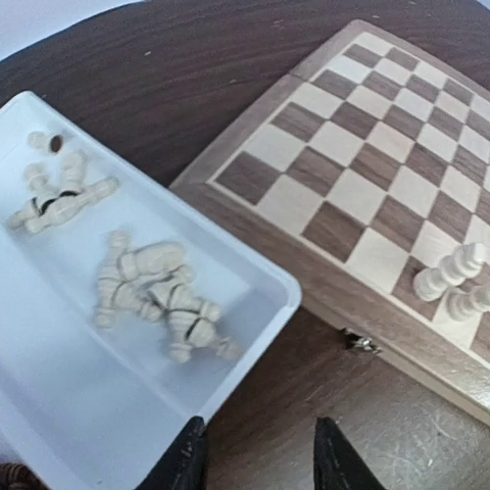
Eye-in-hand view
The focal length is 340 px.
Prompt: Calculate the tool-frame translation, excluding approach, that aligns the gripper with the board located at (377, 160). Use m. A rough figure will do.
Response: Shift 0.08m to the right and 0.06m up.

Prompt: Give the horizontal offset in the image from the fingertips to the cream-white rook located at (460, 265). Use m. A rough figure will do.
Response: Estimate: 0.09m to the right.

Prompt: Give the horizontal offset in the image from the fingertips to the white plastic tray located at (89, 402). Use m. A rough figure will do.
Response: Estimate: 0.10m to the left.

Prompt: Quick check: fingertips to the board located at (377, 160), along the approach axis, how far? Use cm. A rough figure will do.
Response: The board located at (377, 160): 16cm.

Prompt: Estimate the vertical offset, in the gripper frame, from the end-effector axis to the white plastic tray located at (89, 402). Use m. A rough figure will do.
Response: You'd move 0.06m down.

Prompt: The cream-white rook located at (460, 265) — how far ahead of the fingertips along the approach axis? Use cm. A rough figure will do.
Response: Approximately 7cm.

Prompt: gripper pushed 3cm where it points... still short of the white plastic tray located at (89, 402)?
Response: Yes.

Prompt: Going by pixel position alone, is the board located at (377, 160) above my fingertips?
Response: Yes.

